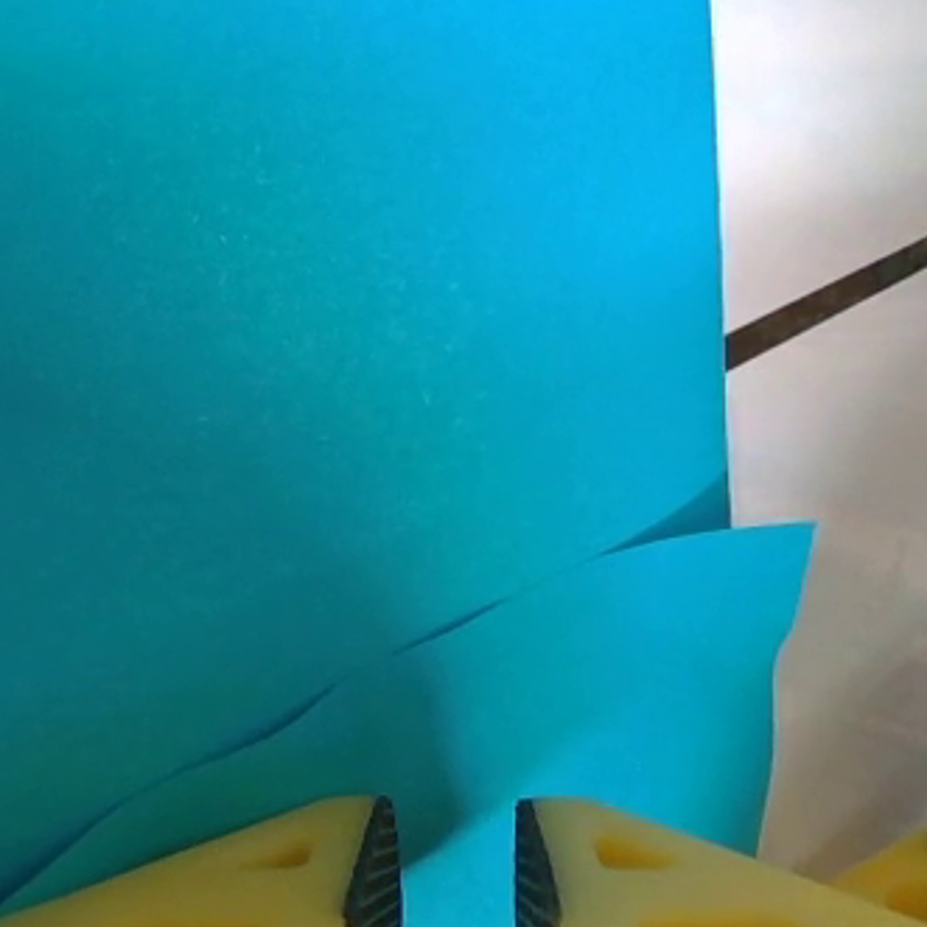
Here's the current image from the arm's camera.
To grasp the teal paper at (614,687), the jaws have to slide right.
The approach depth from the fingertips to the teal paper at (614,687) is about 2.1 cm.
